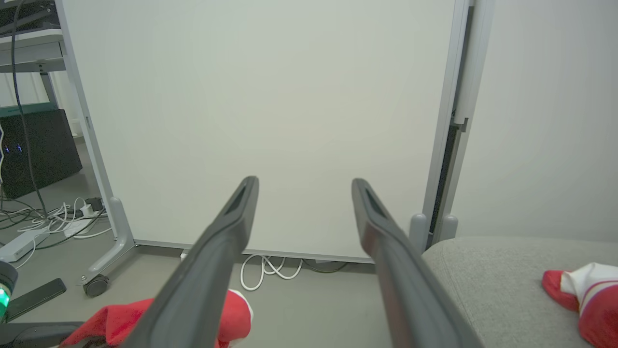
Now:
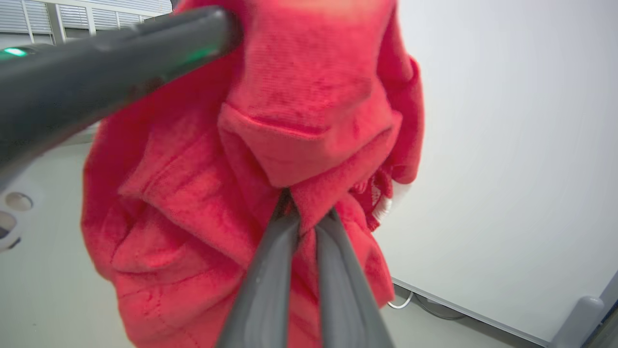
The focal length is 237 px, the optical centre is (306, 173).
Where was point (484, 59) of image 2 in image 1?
[311, 35]
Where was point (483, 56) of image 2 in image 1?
[309, 32]
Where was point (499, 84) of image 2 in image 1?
[327, 54]
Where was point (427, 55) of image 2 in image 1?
[265, 36]
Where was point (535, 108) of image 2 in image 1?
[358, 71]
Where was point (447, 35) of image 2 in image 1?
[277, 16]
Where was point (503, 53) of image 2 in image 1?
[324, 28]
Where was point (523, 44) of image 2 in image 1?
[336, 18]
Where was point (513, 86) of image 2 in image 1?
[338, 55]
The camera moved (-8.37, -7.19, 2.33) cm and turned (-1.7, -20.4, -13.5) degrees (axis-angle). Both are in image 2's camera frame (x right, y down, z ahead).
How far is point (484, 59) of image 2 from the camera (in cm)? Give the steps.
In image 1: (311, 35)
Lens distortion: too large to triangulate
Depth by eye ≈ 44.7 cm
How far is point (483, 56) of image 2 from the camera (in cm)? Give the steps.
In image 1: (309, 32)
Lens distortion: too large to triangulate
Depth by eye ≈ 44.7 cm
